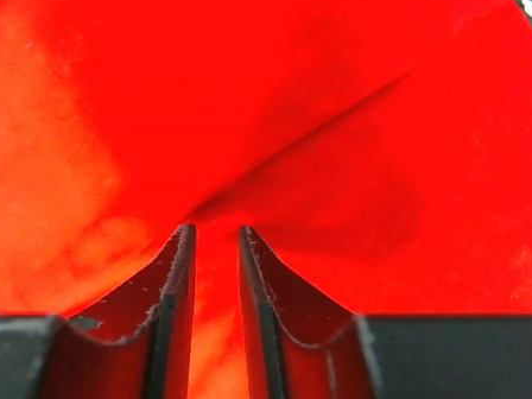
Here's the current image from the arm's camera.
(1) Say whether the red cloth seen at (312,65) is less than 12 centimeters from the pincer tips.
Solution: Yes
